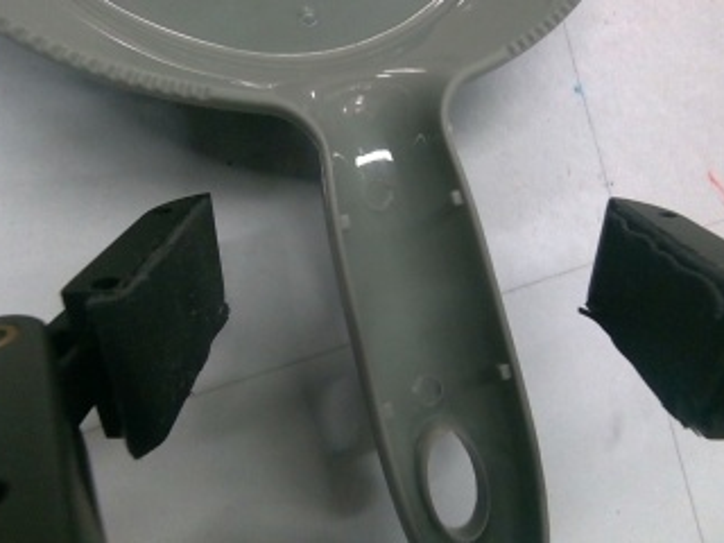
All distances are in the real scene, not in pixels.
- spatial distance point (666,473) to point (645,338): 3.2 inches
- lens-to-point (639,410) distance: 5.4 inches
- point (225,516) → point (161,345) length: 2.1 inches
- point (571,263) or point (225,516) farther away: point (571,263)
- point (403,143) or point (161,345) in front: point (161,345)
- point (645,338) camera depth: 3.3 inches
- distance camera to point (666,473): 5.4 inches
